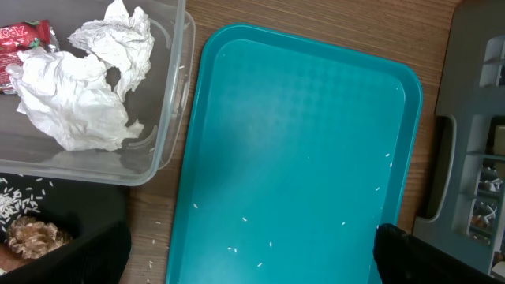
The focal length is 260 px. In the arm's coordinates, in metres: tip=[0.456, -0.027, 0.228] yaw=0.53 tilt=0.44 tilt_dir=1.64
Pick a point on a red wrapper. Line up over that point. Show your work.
Red wrapper: pixel (25, 35)
Going straight down, the gripper lands at: (214, 157)
Gap right in the picture ~ -0.183 m
Gap up in the picture ~ 0.123 m
Picture right, in the arm's axes = (cos(yaw), sin(yaw)) = (cos(0.53), sin(0.53)) = (0.863, 0.506)
Picture up, in the arm's axes = (-sin(yaw), cos(yaw)) = (-0.506, 0.863)
Move = gap right * picture right + gap up * picture up = -0.183 * (0.863, 0.506) + 0.123 * (-0.506, 0.863) = (-0.220, 0.014) m
New position = tip + move = (0.456, -0.027) + (-0.220, 0.014) = (0.236, -0.013) m
Length of the move = sqrt((-0.220)**2 + 0.014**2) = 0.220 m
Lined up before the move (within 0.02 m)? 0.220 >= 0.02, so no
